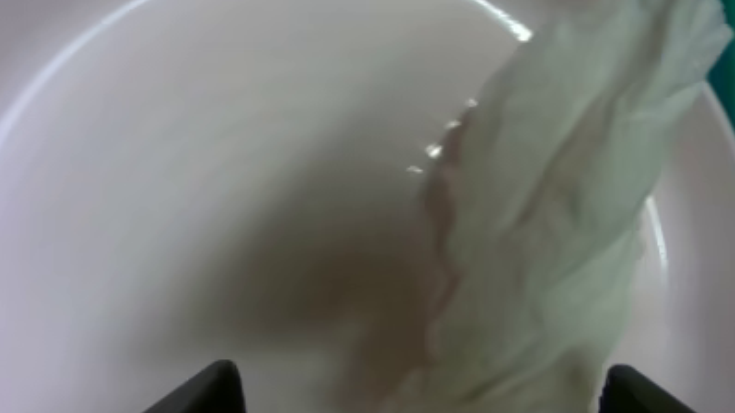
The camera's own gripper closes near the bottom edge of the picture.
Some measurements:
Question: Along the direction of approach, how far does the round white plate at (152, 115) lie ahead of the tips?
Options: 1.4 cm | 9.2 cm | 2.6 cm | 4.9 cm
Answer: 4.9 cm

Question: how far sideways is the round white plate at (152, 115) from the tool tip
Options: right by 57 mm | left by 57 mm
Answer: left by 57 mm

